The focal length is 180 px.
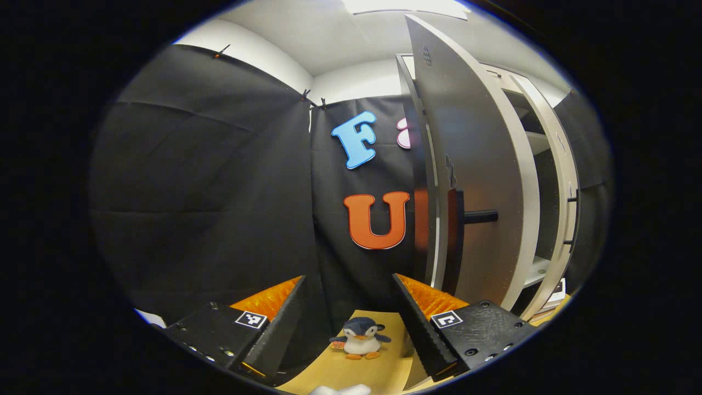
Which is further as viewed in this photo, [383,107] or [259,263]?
[383,107]

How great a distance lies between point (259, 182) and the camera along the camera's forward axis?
66.2 cm

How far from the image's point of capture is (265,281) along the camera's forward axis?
62.0cm

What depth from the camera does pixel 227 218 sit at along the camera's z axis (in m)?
0.53

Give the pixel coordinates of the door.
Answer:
(471, 180)

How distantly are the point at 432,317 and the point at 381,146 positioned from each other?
0.95 m

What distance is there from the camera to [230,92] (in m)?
0.47

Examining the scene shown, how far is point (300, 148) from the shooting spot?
901mm

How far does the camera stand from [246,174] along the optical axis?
60.9cm

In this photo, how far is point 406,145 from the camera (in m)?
0.88

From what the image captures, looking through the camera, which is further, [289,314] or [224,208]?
[224,208]

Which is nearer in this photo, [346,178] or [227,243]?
[227,243]

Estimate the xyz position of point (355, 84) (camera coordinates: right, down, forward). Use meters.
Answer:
(0.053, -1.313, 1.417)

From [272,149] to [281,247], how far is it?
1.689ft

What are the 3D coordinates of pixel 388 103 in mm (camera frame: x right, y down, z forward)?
(238, -674, 924)

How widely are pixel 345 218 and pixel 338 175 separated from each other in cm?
26.8

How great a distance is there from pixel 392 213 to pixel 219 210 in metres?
0.78

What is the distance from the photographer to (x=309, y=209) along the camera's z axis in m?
0.93
